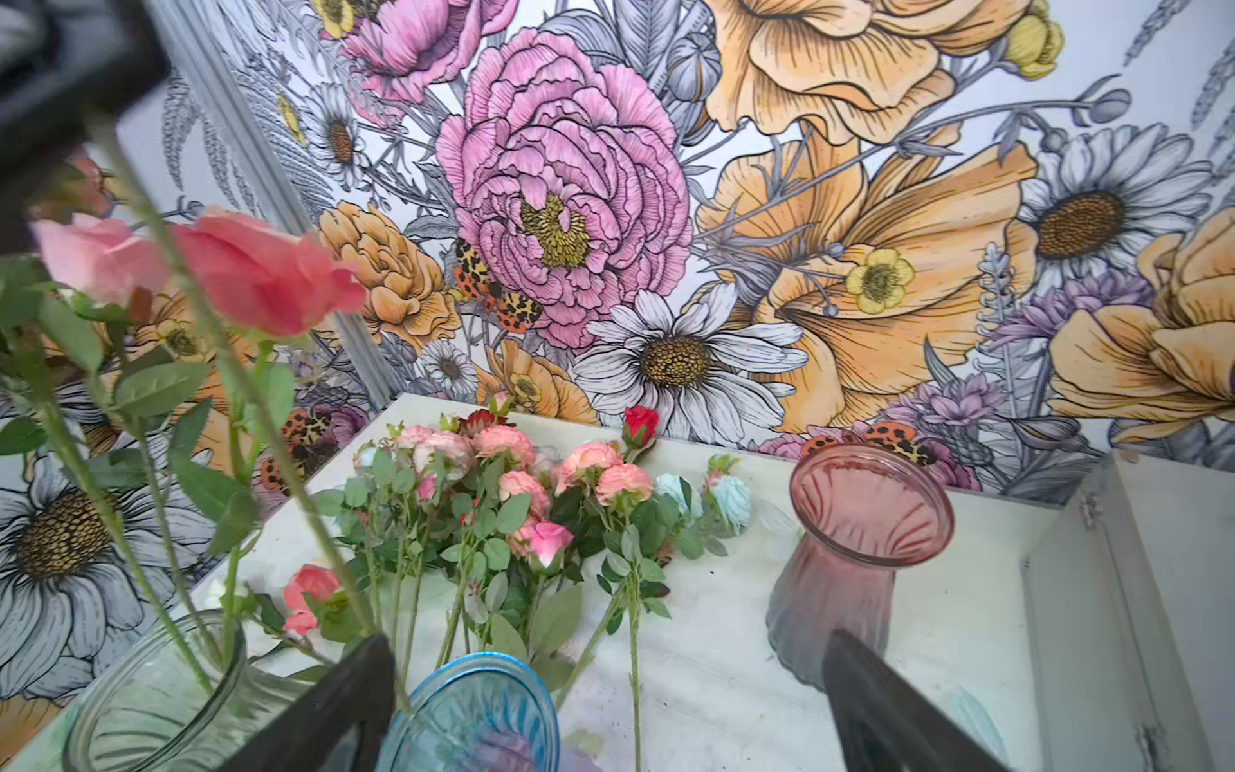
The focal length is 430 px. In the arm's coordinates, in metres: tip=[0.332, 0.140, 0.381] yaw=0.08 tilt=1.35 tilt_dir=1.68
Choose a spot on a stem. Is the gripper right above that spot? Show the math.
Stem: at (585, 657)
Where the gripper would land: below the image
Offset right in the image ~ -0.083 m
Offset up in the image ~ 0.152 m
Image right, in the arm's axes = (cos(yaw), sin(yaw)) = (cos(0.08), sin(0.08)) = (0.997, 0.080)
Image up, in the arm's axes = (-sin(yaw), cos(yaw)) = (-0.080, 0.997)
Move = offset right * image right + offset up * image up = -0.083 * (0.997, 0.080) + 0.152 * (-0.080, 0.997) = (-0.095, 0.145) m
New position = tip + move = (0.332, 0.140) + (-0.095, 0.145) = (0.237, 0.285) m
Length of the move = sqrt((-0.095)**2 + 0.145**2) = 0.173 m
Lined up (within 0.02 m)? 0.173 >= 0.02, so no
